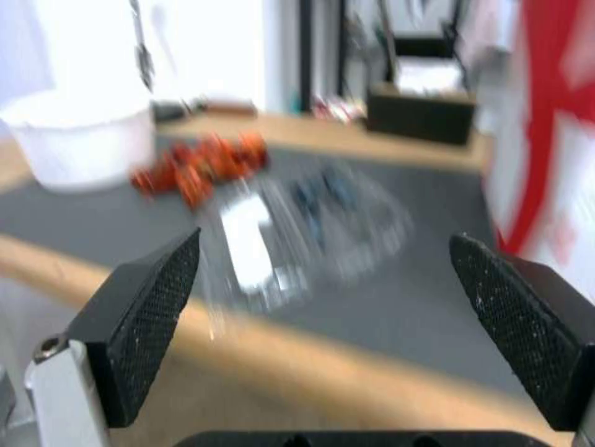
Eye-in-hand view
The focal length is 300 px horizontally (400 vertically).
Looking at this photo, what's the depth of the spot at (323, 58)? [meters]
1.244
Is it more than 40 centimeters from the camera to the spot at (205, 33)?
Yes
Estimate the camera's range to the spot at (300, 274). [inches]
12.4
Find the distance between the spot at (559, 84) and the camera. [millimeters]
211
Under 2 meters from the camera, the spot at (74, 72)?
Yes
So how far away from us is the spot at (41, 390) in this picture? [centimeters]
6.0
